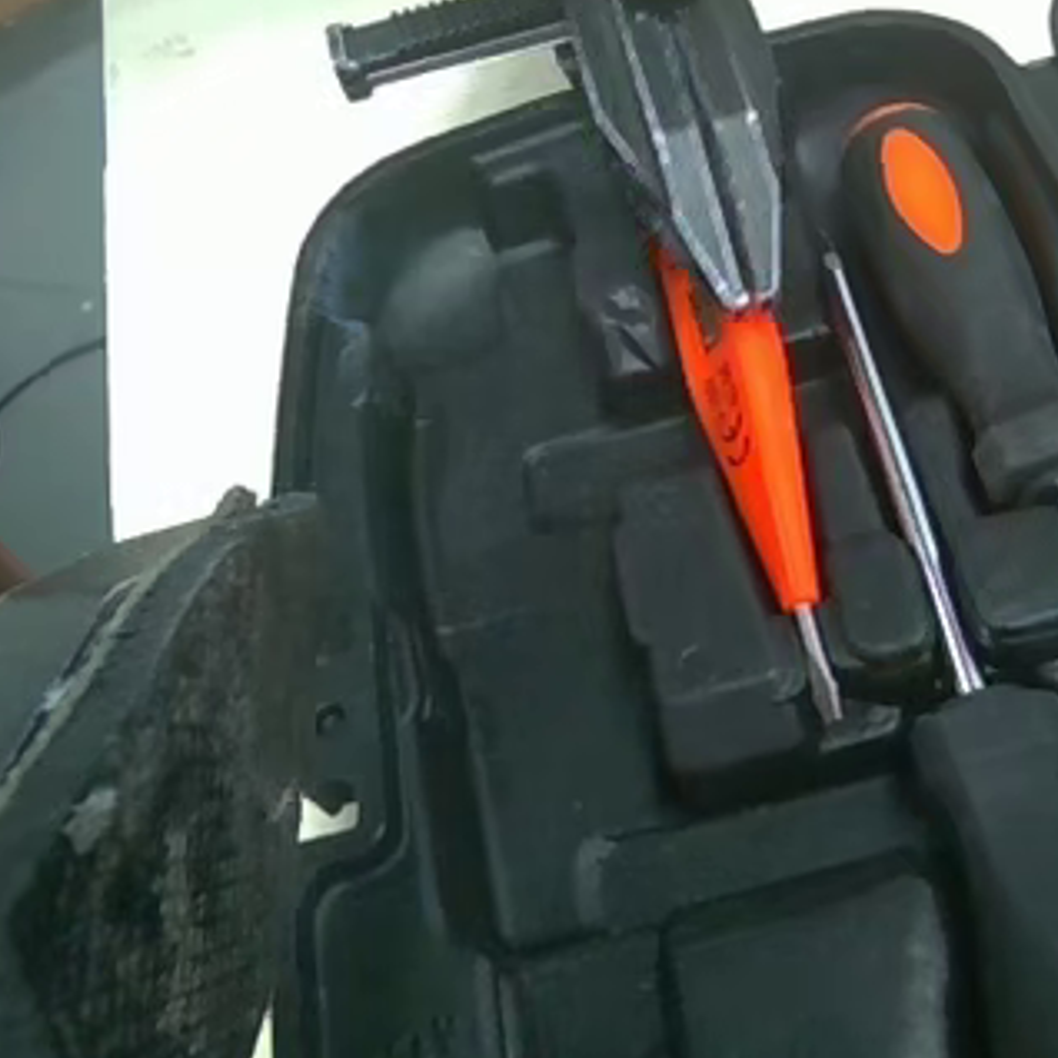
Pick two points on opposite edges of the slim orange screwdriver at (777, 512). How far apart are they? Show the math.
Actual size ≈ 7.1 cm
Edges: (720, 312), (836, 718)
Size in the image = √((836 − 720)² + (718 − 312)²) = 422 px
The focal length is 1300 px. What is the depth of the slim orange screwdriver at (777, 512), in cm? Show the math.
Distance = focal length × actual size ÷ size in the image = 1300 × 7.1 ÷ 422 = 21.9 cm
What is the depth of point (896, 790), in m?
0.192
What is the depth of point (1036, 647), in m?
0.191
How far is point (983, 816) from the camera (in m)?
0.174
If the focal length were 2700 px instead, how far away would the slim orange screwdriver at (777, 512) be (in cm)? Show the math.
Distance = focal length × actual size ÷ size in the image = 2700 × 7.1 ÷ 422 = 45.4 cm
